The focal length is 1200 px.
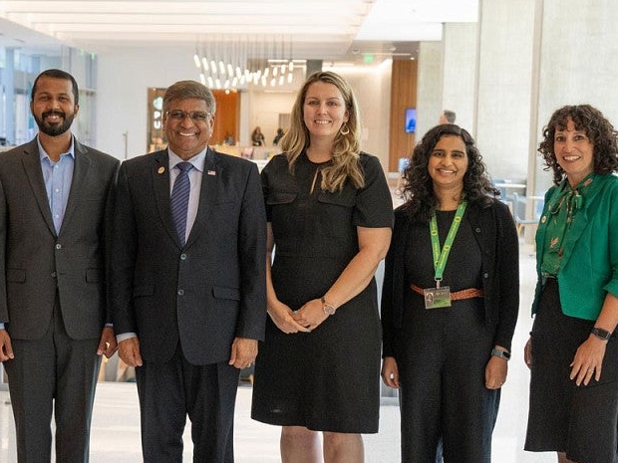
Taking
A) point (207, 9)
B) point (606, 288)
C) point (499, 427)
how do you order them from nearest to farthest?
1. point (606, 288)
2. point (499, 427)
3. point (207, 9)

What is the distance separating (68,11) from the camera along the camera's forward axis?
25767 mm

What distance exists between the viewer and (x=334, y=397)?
4192mm

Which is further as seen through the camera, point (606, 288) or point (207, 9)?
point (207, 9)

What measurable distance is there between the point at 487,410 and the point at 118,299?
134 centimetres

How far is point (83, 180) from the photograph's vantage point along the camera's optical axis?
414 cm

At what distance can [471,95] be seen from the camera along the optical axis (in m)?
27.6

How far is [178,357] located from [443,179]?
1.08 metres

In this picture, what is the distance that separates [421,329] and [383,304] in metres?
0.23

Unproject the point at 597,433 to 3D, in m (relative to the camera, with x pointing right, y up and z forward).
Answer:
(0.94, -0.67, 4.07)

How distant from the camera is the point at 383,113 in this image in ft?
130

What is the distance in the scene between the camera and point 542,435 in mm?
4169

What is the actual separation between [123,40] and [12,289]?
1228 inches

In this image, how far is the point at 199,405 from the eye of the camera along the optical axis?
418 centimetres

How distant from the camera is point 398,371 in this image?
14.3 ft

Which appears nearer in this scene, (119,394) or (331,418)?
(331,418)

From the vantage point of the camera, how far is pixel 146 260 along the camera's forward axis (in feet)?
13.4

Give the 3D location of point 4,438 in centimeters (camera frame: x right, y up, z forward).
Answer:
(-156, -107, 603)

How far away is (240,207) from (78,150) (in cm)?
61

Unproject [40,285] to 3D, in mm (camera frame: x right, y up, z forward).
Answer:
(-925, -184, 4086)

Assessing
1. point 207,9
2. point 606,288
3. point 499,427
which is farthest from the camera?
point 207,9

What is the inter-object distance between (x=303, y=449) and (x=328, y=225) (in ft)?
2.78

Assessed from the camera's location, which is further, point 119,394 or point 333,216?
point 119,394
